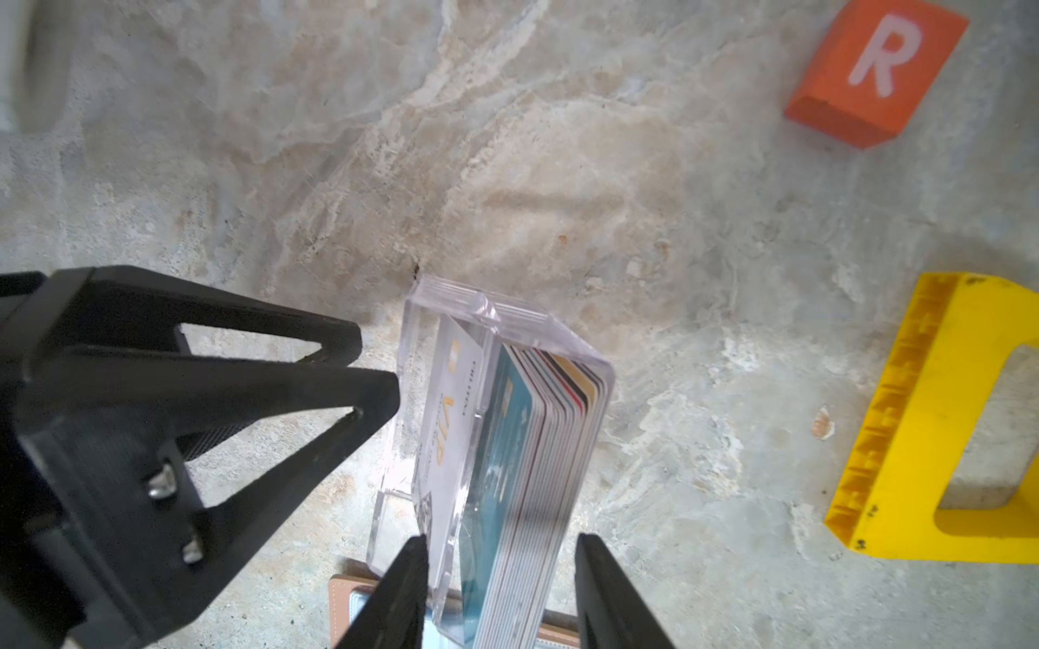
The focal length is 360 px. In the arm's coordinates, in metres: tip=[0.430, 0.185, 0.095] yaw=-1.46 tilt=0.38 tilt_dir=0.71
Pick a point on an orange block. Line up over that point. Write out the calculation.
Orange block: pixel (889, 44)
Spot straight below the gripper: (502, 545)
Error right in the image ~ 0.104 m
Error up in the image ~ 0.131 m
Image right, in the arm's axes = (cos(yaw), sin(yaw)) = (cos(-1.46), sin(-1.46)) = (0.111, -0.994)
Image up, in the arm's axes = (-sin(yaw), cos(yaw)) = (0.994, 0.111)
Move = error right * image right + error up * image up = 0.104 * (0.111, -0.994) + 0.131 * (0.994, 0.111) = (0.142, -0.089) m
Target = tip + move = (0.430, 0.185) + (0.142, -0.089) = (0.572, 0.096) m
Length of the move = sqrt(0.142**2 + (-0.089)**2) = 0.168 m
Lined up before moving (within 0.02 m)? 0.168 >= 0.02, so no
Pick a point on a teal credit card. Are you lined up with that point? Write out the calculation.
Teal credit card: pixel (517, 406)
Spot straight below the gripper: (502, 545)
Error right in the image ~ 0.004 m
Error up in the image ~ 0.037 m
Image right, in the arm's axes = (cos(yaw), sin(yaw)) = (cos(-1.46), sin(-1.46)) = (0.111, -0.994)
Image up, in the arm's axes = (-sin(yaw), cos(yaw)) = (0.994, 0.111)
Move = error right * image right + error up * image up = 0.004 * (0.111, -0.994) + 0.037 * (0.994, 0.111) = (0.037, 0.000) m
Target = tip + move = (0.430, 0.185) + (0.037, 0.000) = (0.467, 0.185) m
Length of the move = sqrt(0.037**2 + 0.000**2) = 0.037 m
Lined up (within 0.02 m)? 0.037 >= 0.02, so no
